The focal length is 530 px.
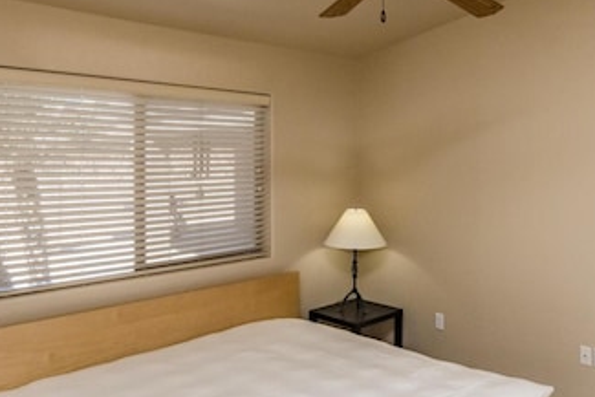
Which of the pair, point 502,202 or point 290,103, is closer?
point 502,202

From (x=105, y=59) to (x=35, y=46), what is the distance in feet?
1.13

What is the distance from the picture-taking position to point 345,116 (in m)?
4.47

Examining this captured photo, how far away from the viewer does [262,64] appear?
3950mm

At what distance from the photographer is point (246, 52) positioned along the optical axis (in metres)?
3.87

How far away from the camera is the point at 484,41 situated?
351cm

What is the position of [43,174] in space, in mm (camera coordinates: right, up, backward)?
(-1324, 124, -3122)

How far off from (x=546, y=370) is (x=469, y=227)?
1.08 meters

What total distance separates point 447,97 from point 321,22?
105cm

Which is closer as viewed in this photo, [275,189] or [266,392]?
[266,392]

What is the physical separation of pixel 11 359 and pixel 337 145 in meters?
2.63

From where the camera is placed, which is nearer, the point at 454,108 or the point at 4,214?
the point at 4,214

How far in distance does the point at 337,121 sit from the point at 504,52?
4.94 feet

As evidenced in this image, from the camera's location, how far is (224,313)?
3.61 m

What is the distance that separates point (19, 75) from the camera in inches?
119

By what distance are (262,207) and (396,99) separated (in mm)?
1365

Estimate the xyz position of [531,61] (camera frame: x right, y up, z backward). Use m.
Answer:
(1.52, 0.89, -3.23)

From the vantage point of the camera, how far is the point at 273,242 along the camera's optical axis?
4.03 m

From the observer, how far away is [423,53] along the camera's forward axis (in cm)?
396

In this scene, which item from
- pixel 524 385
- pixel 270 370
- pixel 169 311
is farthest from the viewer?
pixel 169 311

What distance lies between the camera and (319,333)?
3276 millimetres

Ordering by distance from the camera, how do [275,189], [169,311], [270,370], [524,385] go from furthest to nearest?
[275,189] > [169,311] > [270,370] > [524,385]

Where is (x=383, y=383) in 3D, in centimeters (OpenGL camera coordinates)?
(42, -87, -245)
